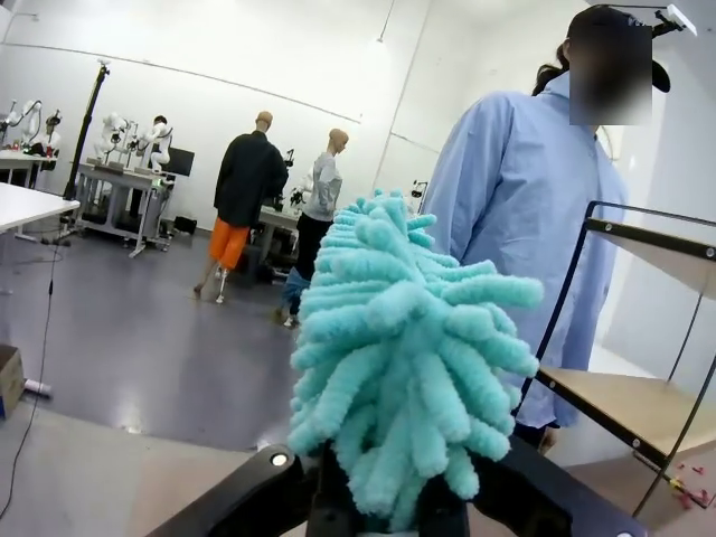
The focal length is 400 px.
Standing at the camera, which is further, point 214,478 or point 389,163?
point 389,163

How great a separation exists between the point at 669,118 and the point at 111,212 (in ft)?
17.091

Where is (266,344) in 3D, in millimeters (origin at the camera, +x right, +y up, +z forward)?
(-757, -419, 2989)

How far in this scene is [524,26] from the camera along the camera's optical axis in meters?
4.682

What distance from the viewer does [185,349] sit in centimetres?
248.6

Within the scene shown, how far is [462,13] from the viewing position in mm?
5458

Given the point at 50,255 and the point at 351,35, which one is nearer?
the point at 50,255

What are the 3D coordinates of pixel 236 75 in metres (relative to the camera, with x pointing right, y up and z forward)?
(-1.936, 3.186, 5.250)

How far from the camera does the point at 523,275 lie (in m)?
0.598

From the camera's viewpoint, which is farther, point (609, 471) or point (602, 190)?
point (602, 190)

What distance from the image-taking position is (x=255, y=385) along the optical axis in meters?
2.359

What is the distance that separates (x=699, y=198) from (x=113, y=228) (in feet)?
17.931

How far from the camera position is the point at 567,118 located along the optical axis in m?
0.622

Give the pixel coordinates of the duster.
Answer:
(408,370)

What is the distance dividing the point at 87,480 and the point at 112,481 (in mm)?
106

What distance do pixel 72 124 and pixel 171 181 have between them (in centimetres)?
240.7

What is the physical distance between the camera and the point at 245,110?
5.448 m

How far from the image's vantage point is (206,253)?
498.6 cm
